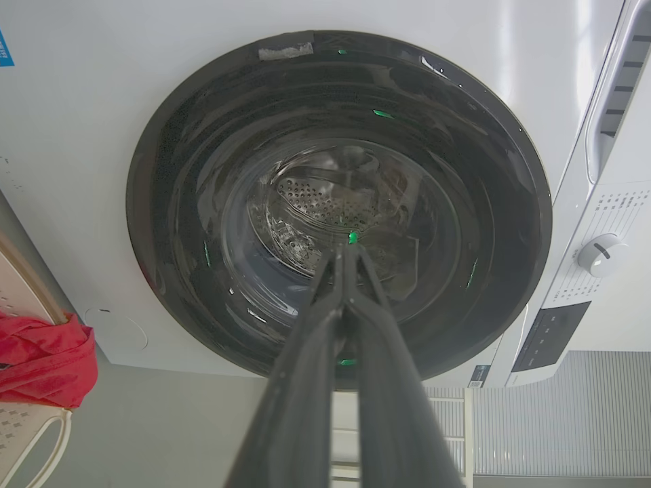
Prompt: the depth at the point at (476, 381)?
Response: 22.0 inches

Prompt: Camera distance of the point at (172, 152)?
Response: 14.2 inches

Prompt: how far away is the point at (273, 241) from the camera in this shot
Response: 19.0 inches

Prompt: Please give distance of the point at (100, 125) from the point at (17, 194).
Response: 7.7 inches

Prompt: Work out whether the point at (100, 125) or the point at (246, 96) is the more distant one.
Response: the point at (100, 125)

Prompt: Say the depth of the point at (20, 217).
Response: 19.4 inches

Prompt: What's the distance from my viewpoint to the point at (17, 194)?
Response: 18.5 inches

